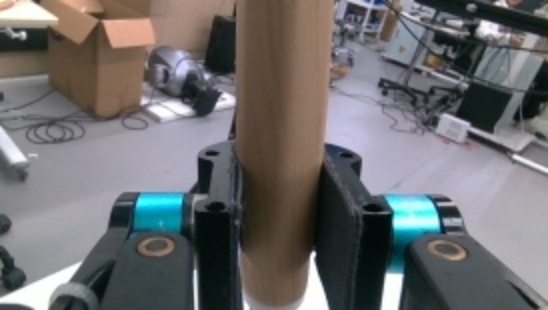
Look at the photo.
Compute the depth of the spot at pixel (371, 159) in camera coordinates. Answer: approx. 2.59 meters
Compute the depth of the spot at pixel (117, 101) in camera coordinates. Answer: approx. 2.25 meters
Compute the depth of the spot at pixel (183, 55) in camera coordinates. Answer: approx. 2.62 meters
Compute the depth of the spot at pixel (467, 43) in camera coordinates. Answer: approx. 3.87 meters
